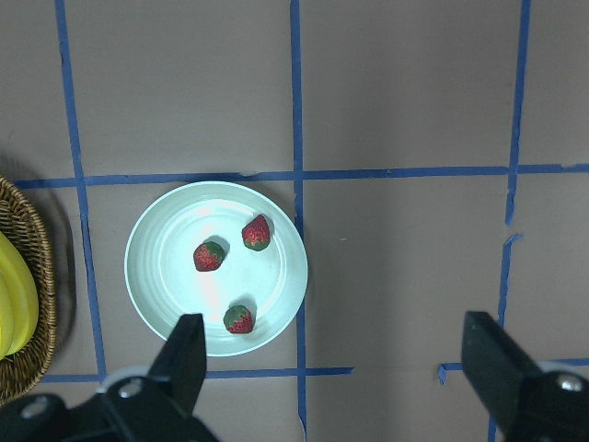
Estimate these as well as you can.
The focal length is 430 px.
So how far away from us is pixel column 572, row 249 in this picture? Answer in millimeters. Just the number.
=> 497
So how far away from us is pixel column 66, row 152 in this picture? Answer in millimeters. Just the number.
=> 463
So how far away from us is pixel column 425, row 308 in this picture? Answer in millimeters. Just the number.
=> 506
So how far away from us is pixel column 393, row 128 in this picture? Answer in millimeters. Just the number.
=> 465
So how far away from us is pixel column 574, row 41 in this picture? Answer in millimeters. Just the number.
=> 451
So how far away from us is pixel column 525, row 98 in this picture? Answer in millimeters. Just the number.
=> 462
